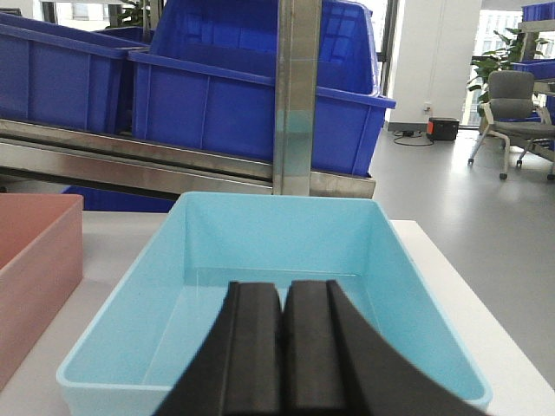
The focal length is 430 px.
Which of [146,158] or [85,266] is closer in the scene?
[85,266]

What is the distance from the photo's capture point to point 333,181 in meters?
0.80

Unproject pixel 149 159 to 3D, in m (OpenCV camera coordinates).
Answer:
(-0.230, -0.061, 0.783)

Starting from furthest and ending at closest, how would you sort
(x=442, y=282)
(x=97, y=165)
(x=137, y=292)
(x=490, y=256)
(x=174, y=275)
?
(x=490, y=256) → (x=97, y=165) → (x=442, y=282) → (x=174, y=275) → (x=137, y=292)

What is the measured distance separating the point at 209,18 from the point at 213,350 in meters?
1.03

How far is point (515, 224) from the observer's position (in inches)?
101.60

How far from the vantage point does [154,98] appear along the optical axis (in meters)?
0.78

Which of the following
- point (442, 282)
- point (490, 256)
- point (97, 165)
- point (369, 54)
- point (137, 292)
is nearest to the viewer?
point (137, 292)

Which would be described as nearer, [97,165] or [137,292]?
[137,292]

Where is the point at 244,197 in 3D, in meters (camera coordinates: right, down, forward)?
(-0.040, 0.005, 0.539)

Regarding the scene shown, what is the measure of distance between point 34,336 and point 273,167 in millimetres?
464

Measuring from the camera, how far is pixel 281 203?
1.765ft

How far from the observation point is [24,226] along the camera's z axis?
0.51 meters

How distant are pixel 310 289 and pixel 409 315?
0.995 ft

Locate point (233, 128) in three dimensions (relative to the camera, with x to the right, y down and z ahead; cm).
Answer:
(-7.9, -12.0, 79.4)

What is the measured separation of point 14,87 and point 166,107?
0.25m

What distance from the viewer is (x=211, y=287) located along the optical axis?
522 mm

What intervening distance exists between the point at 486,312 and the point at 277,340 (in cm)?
47.9

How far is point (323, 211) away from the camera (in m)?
0.54

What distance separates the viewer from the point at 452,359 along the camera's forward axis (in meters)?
0.29

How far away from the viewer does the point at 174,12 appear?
920 millimetres

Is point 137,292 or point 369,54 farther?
point 369,54

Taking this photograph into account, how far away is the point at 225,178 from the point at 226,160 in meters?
0.03
